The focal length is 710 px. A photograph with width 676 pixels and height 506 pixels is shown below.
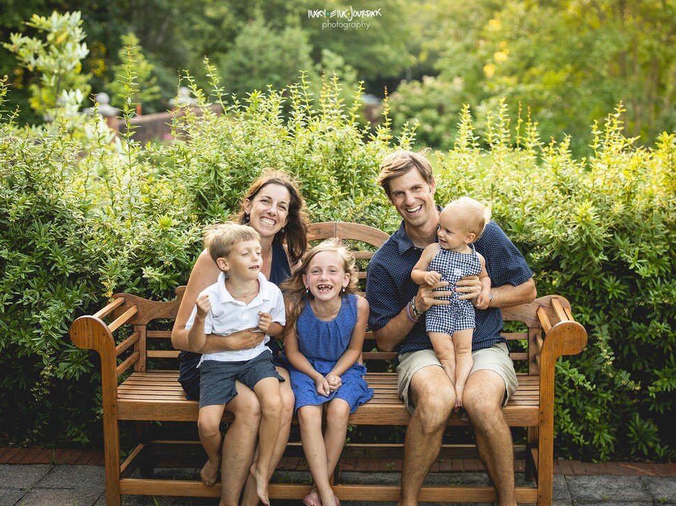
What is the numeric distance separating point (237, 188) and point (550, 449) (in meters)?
2.24

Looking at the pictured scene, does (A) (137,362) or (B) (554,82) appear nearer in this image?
(A) (137,362)

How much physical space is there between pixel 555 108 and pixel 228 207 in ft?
37.0

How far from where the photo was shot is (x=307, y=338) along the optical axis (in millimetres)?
3263

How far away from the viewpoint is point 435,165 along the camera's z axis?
458 cm

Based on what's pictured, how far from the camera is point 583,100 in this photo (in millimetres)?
13375

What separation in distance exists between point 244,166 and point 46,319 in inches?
53.9

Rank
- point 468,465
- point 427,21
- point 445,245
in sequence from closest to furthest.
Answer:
point 445,245 < point 468,465 < point 427,21

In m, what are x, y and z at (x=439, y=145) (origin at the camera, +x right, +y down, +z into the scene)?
(2.36, -2.51, 16.61)

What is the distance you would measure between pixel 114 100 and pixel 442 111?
753 centimetres

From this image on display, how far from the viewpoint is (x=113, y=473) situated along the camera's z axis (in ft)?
10.4

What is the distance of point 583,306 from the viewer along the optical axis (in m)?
3.76

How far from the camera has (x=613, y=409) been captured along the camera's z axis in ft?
12.6

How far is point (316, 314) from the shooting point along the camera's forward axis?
3.28 metres

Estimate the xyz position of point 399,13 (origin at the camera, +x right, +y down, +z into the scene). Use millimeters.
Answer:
(2637, -10339, 30711)

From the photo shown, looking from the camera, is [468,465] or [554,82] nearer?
[468,465]

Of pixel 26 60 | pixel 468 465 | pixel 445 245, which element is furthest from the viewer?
pixel 26 60

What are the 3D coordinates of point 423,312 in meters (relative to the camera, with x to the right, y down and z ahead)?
(0.39, 0.27, 3.23)

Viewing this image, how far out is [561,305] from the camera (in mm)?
3384

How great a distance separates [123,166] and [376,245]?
1.52m

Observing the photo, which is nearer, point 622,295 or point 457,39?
point 622,295

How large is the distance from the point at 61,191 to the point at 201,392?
1555 millimetres

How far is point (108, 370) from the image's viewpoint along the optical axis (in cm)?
307
